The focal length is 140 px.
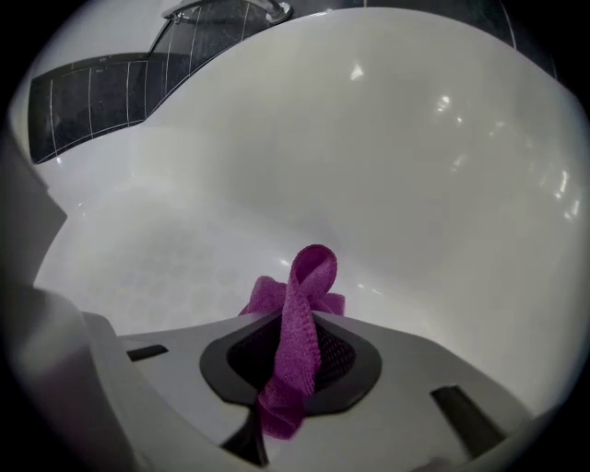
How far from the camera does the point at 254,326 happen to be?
7.3cm

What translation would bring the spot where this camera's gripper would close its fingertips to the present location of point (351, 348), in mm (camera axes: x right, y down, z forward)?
(33, 0, -53)

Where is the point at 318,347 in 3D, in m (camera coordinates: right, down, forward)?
(0.013, 0.069, 0.074)

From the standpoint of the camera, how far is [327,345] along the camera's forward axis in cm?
7.0

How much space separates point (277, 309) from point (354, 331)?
0.184 feet

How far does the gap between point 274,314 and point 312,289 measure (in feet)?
0.11

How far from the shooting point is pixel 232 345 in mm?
53

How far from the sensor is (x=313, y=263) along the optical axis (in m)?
0.11

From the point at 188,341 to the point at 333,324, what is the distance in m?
0.08

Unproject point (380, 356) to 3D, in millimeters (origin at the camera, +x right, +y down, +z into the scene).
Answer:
(35, 51, 43)

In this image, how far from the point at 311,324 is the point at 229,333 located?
0.05 meters

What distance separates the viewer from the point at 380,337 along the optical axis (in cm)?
5.6

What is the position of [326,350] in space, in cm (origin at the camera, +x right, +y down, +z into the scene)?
(1.8, 6.9, 7.0)

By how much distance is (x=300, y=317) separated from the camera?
83 mm

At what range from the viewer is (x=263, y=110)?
129 millimetres

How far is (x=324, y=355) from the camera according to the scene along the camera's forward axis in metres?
0.07

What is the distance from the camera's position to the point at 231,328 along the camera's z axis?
6.8 centimetres
